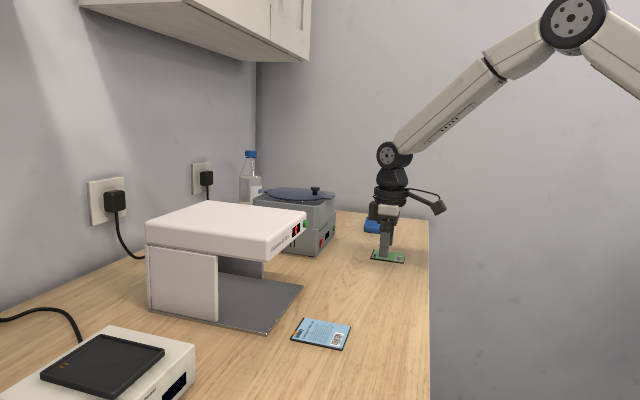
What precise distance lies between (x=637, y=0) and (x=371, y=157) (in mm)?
803

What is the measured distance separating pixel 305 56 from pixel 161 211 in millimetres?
596

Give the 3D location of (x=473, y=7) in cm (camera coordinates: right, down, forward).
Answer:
(44.2, -55.4, 108.4)

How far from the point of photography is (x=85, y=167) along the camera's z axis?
68.0cm

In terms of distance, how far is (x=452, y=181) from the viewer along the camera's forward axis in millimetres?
1191

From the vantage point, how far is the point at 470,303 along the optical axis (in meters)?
1.249

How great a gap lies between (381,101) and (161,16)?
713mm

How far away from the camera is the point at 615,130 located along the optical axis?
104.8cm

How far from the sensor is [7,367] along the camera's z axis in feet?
1.459

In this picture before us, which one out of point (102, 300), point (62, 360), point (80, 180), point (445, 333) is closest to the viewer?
point (62, 360)

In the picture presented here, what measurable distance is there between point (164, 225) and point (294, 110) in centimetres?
82.9

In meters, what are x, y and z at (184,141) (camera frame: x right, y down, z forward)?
(-0.343, -0.148, 0.951)

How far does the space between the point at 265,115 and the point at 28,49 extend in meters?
0.796

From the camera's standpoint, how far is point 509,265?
1.193 m

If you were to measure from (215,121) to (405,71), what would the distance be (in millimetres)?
597

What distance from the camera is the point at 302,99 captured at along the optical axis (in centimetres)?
127.1

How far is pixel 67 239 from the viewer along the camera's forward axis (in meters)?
0.660

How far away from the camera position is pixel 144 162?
0.823 metres

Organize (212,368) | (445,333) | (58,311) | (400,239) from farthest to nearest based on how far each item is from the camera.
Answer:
(445,333), (400,239), (58,311), (212,368)

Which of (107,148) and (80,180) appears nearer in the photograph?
(80,180)

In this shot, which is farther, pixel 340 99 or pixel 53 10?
pixel 340 99

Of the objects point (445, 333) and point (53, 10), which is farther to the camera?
point (445, 333)

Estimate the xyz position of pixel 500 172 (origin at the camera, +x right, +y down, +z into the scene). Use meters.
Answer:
(0.551, -0.084, 1.148)
